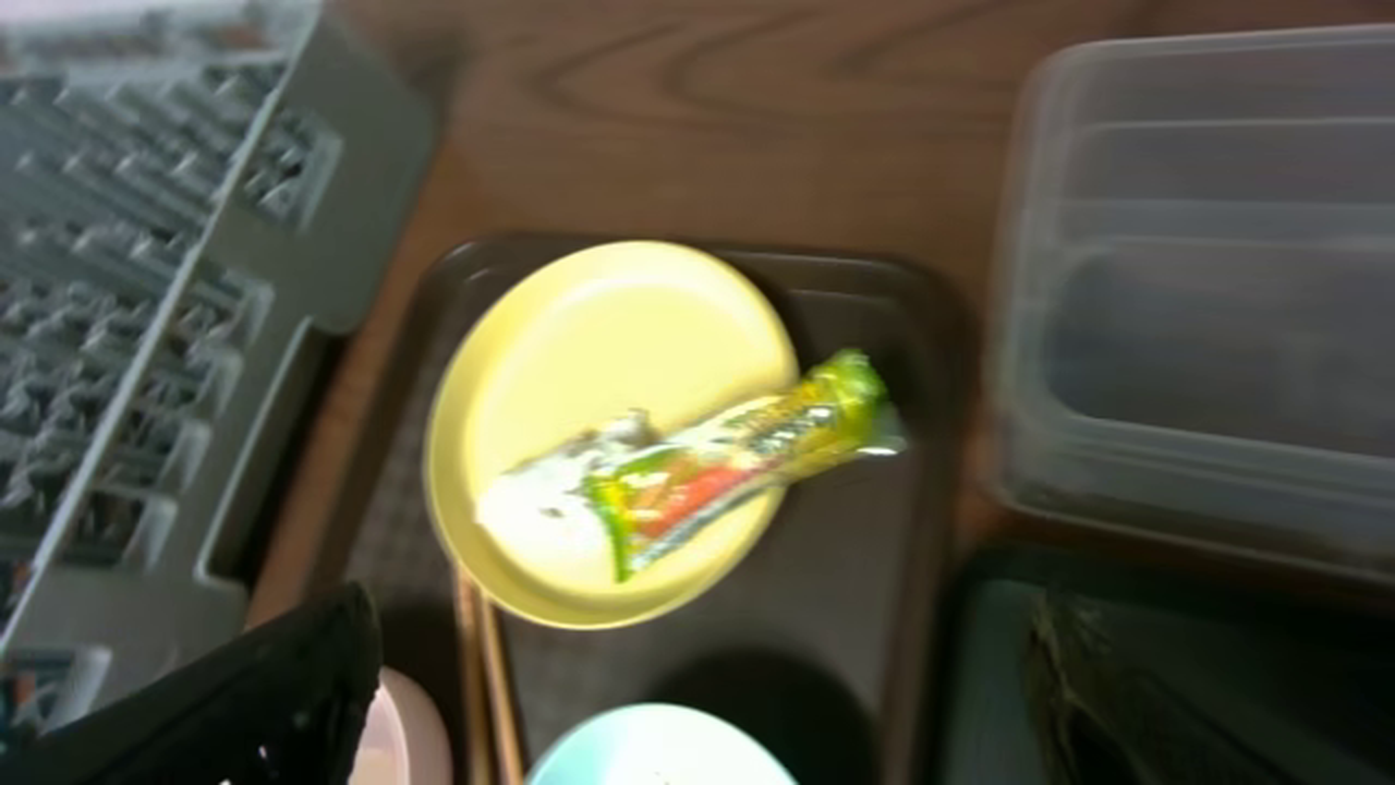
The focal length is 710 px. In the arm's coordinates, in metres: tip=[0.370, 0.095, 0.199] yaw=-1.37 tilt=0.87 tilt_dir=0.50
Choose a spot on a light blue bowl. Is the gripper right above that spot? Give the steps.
Light blue bowl: at (650, 742)
Going straight down, the gripper lands at: (867, 670)
Error right in the image: about -0.083 m
Error up in the image: about -0.027 m
Image right, in the arm's axes = (cos(yaw), sin(yaw)) = (cos(-1.37), sin(-1.37)) = (0.199, -0.980)
Image up, in the arm's axes = (-sin(yaw), cos(yaw)) = (0.980, 0.199)
Move = error right * image right + error up * image up = -0.083 * (0.199, -0.980) + (-0.027) * (0.980, 0.199) = (-0.043, 0.076) m
Goal = tip + move = (0.370, 0.095) + (-0.043, 0.076) = (0.327, 0.171) m
Length of the move = sqrt((-0.043)^2 + 0.076^2) = 0.087 m
Lined up (within 0.02 m)? 0.087 >= 0.02, so no
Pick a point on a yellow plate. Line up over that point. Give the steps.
Yellow plate: at (637, 328)
Going straight down, the gripper lands at: (867, 670)
Error right in the image: about -0.098 m
Error up in the image: about 0.160 m
Image right, in the arm's axes = (cos(yaw), sin(yaw)) = (cos(-1.37), sin(-1.37)) = (0.199, -0.980)
Image up, in the arm's axes = (-sin(yaw), cos(yaw)) = (0.980, 0.199)
Move = error right * image right + error up * image up = -0.098 * (0.199, -0.980) + 0.160 * (0.980, 0.199) = (0.137, 0.128) m
Goal = tip + move = (0.370, 0.095) + (0.137, 0.128) = (0.507, 0.223) m
Length of the move = sqrt(0.137^2 + 0.128^2) = 0.187 m
Already lined up (within 0.02 m)? 0.187 >= 0.02, so no
